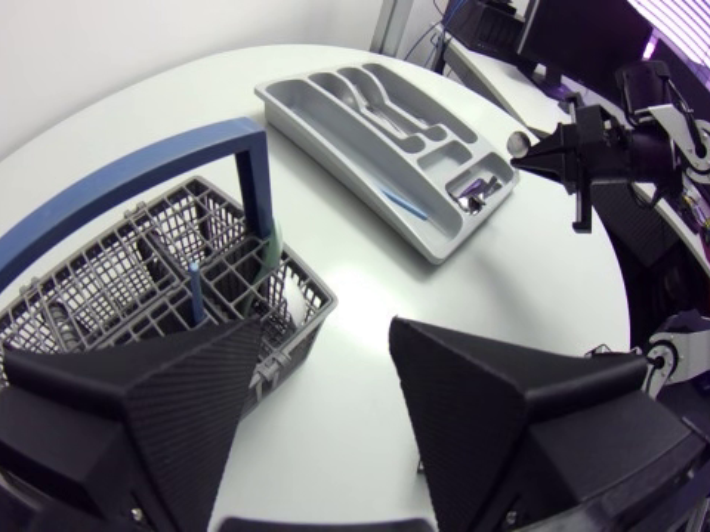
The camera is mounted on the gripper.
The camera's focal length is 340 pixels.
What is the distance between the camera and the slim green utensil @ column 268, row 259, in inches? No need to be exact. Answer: 8 inches
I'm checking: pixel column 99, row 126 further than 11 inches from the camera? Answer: Yes
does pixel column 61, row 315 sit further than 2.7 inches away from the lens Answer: Yes
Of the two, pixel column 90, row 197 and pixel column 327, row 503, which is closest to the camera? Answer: Pixel column 90, row 197
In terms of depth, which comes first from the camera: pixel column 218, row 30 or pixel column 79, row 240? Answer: Pixel column 79, row 240
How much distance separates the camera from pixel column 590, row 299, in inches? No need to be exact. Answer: 17 inches
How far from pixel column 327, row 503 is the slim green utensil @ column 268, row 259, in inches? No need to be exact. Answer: 8 inches
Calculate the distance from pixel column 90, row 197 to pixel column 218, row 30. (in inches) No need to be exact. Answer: 28 inches
